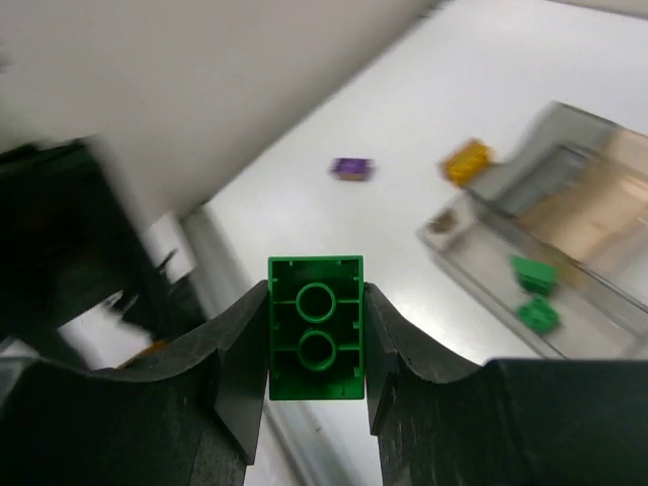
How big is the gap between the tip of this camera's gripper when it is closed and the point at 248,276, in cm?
51.0

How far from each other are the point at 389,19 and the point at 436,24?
0.366 feet

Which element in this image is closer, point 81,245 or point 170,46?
point 81,245

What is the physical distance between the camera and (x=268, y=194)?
0.723m

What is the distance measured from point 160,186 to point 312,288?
2.452 ft

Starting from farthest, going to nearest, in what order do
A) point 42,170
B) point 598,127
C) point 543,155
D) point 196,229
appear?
point 196,229 → point 543,155 → point 598,127 → point 42,170

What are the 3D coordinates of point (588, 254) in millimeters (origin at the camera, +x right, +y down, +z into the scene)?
(280, 16, 431)

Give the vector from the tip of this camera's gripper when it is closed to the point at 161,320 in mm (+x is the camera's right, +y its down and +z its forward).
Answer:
(-82, 22, 53)

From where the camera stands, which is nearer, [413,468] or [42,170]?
[413,468]

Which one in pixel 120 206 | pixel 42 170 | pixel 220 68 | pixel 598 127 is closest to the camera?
pixel 42 170

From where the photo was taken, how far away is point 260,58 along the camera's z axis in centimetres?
74.4

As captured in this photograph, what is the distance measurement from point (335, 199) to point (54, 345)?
0.494m

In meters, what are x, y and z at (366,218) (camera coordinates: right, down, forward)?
(0.049, -0.033, 0.596)

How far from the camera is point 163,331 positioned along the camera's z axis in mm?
203

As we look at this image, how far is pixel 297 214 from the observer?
664mm

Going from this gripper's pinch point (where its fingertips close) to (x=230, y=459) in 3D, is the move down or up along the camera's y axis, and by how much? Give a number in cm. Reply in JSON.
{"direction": "down", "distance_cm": 2.9}

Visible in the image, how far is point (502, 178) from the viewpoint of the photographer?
51.2cm

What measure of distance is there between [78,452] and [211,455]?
0.126 ft

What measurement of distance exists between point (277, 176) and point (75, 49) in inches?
14.42

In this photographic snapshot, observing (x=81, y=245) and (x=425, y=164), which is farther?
(x=425, y=164)

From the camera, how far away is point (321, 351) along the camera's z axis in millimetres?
132

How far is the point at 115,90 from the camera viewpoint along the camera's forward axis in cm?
65.8

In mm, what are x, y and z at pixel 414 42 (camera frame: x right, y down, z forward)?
(160, -388, 773)

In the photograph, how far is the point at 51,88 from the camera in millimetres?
611

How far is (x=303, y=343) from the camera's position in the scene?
0.130m

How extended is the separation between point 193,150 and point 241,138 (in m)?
0.098

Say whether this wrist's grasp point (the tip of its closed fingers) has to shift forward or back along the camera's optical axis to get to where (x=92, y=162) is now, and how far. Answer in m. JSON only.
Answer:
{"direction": "forward", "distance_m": 0.021}
